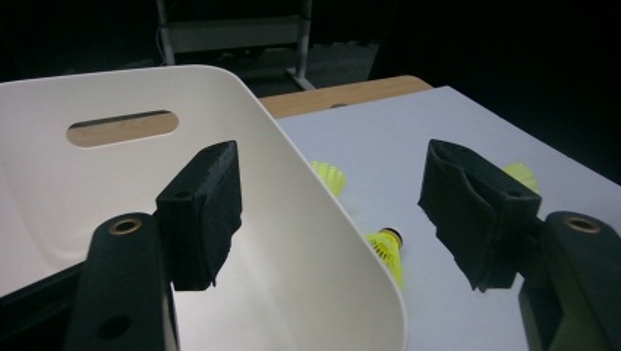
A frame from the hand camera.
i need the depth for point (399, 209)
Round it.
15 in
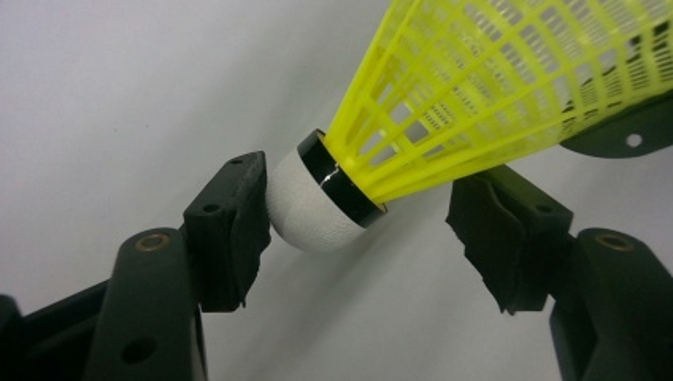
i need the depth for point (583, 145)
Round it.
3 in
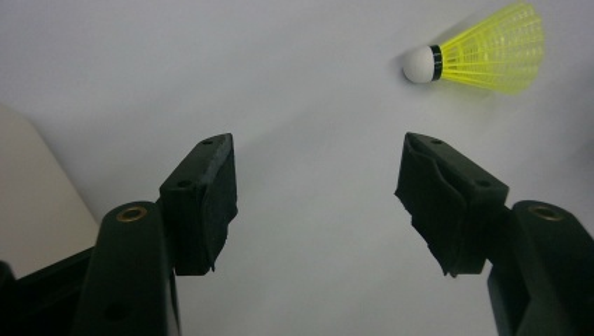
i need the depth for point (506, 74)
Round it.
8 in
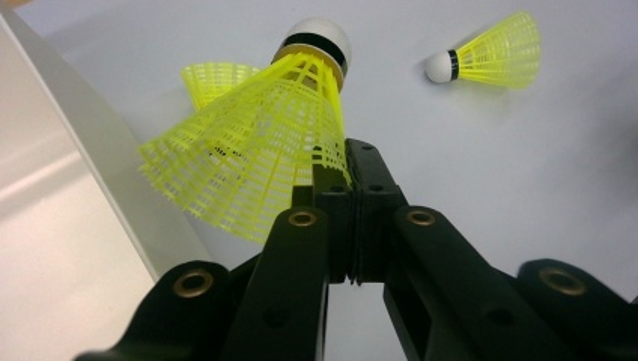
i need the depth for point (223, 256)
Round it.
10 in
